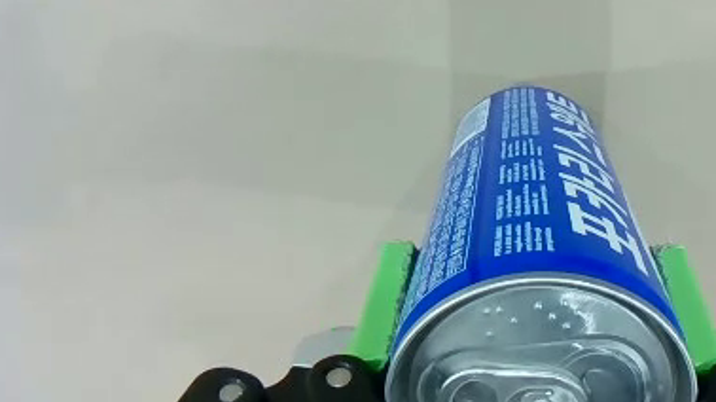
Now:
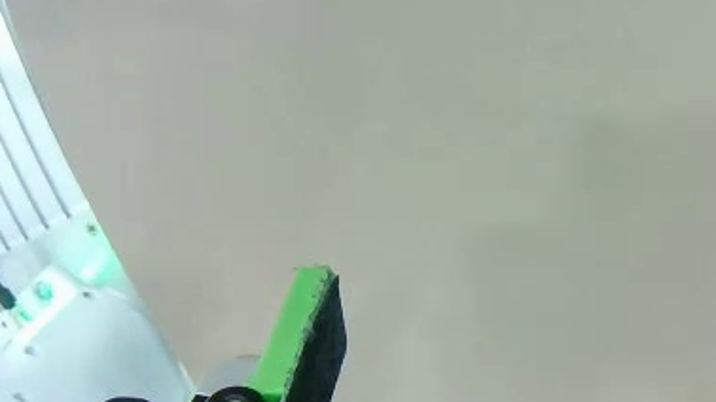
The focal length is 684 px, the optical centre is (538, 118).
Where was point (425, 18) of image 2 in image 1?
[104, 278]
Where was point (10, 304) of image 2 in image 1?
out of view
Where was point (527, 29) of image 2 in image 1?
[189, 279]
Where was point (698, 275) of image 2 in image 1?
out of view
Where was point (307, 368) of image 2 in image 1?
on the gripper
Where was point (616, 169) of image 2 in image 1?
hidden
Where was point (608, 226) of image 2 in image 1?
out of view
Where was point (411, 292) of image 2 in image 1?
out of view
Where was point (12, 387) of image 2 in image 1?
out of view
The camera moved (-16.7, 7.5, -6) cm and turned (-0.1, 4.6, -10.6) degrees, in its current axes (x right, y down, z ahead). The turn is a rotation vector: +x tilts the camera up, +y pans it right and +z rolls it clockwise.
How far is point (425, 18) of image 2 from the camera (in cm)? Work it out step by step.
Match in image 1: (104, 278)
Lens distortion: too large to triangulate
Estimated depth ≈ 29.2 cm
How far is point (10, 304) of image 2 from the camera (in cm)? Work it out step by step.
Match in image 1: out of view, so can't triangulate
Estimated depth ≈ 40.3 cm
